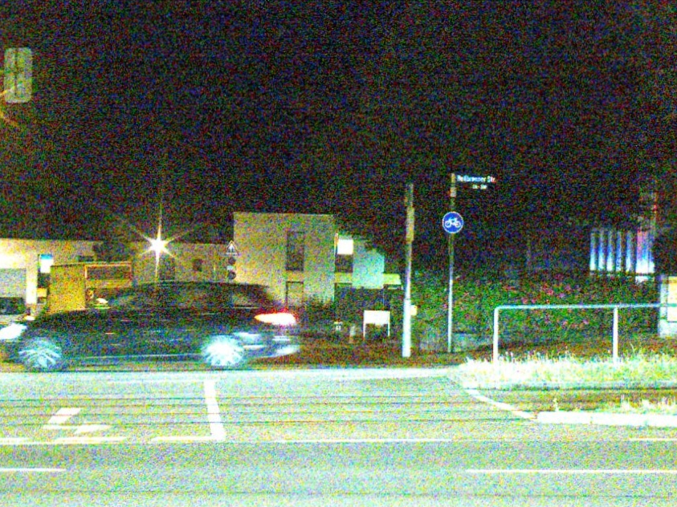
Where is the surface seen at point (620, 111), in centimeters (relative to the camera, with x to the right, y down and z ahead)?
(602, -302, 5874)

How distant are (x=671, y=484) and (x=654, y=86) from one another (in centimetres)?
4034

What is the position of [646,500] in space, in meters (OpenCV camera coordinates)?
(2.04, 1.63, 18.20)

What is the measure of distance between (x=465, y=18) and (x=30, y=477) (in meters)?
40.4

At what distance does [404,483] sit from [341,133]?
199ft

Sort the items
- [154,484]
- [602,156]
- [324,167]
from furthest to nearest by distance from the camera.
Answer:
[324,167]
[602,156]
[154,484]

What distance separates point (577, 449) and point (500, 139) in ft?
118

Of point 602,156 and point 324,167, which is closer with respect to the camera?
point 602,156

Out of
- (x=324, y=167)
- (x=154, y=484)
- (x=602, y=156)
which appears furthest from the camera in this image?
(x=324, y=167)

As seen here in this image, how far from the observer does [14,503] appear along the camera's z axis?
58.8 feet

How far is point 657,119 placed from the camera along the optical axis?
194 feet

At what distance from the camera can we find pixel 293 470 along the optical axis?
20.6 meters

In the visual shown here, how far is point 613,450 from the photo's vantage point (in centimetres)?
2224

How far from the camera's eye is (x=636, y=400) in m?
30.1

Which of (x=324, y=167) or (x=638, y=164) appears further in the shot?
(x=324, y=167)

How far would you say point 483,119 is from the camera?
58.2 m

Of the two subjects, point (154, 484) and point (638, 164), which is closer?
point (154, 484)

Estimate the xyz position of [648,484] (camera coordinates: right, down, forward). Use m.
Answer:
(2.19, 1.62, 19.45)

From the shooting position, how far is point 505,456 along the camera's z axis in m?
21.5

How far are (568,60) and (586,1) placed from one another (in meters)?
1.54

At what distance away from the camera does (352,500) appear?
59.4 feet

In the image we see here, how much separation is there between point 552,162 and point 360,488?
39044 millimetres

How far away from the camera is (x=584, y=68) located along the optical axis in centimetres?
5807
